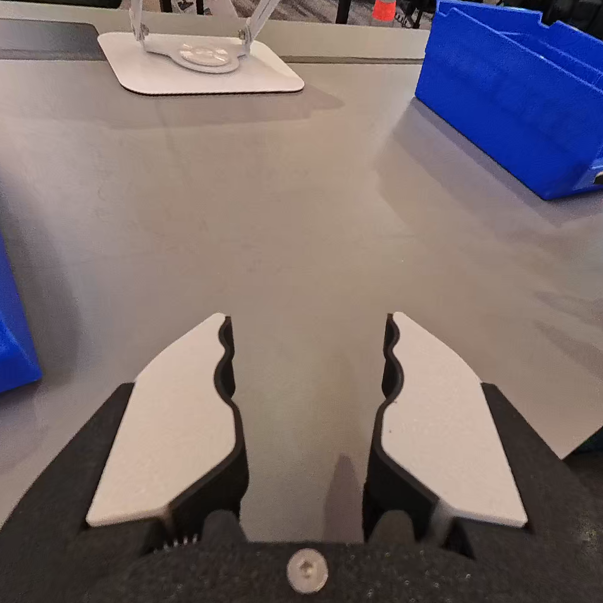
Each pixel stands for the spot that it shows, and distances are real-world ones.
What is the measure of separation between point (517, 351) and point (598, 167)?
0.824 ft

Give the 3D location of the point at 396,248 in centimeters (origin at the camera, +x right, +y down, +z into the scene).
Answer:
(8.4, -4.4, 29.6)

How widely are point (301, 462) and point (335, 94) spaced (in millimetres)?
485

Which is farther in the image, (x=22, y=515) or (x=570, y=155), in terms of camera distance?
(x=570, y=155)

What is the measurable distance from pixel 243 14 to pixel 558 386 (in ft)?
12.48

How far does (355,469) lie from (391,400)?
10.9 centimetres

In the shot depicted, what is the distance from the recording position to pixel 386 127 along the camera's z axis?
0.45 meters

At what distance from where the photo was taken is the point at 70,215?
26.1cm

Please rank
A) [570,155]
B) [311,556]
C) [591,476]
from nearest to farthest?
[311,556] → [591,476] → [570,155]

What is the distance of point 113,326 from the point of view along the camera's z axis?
0.674 ft

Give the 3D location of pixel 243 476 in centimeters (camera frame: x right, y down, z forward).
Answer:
(-1.3, 4.1, 7.4)

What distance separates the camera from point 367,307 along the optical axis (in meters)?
0.25

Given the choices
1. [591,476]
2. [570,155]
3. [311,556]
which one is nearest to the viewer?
[311,556]

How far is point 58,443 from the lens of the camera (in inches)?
6.24

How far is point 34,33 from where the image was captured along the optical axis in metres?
0.45

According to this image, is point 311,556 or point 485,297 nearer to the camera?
point 311,556

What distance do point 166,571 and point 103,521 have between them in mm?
19

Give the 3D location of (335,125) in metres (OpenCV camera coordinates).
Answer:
(0.042, -0.209, 0.430)

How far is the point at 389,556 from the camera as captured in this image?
1.80 inches

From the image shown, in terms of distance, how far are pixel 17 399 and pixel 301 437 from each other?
0.15 meters

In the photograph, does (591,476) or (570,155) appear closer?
(591,476)

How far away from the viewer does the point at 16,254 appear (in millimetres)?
230

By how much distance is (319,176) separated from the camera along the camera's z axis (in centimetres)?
35.1
